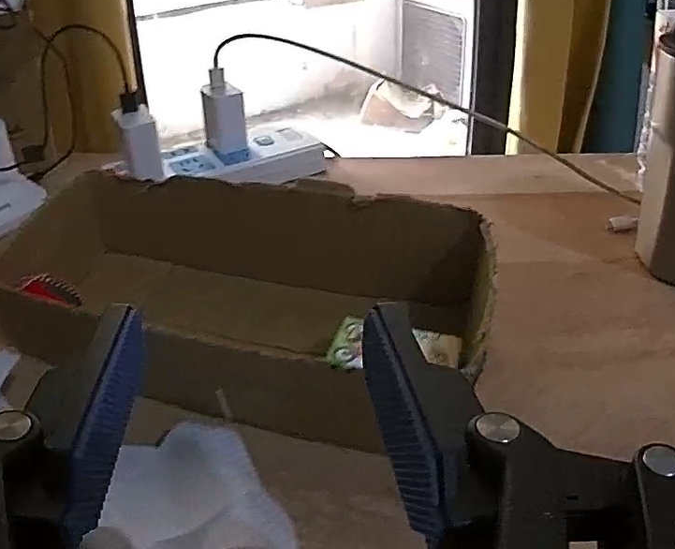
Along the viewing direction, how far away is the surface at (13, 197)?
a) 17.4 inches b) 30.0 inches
a
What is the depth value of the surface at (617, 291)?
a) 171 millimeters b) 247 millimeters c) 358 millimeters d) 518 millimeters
c
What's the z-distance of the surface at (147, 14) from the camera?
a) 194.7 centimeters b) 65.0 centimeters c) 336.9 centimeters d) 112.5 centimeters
a
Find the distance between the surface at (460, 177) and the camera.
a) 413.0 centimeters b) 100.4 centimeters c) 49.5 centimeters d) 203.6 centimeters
c
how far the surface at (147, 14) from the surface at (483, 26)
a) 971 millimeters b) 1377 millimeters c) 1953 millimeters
b
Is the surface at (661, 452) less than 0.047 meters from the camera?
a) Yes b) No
b
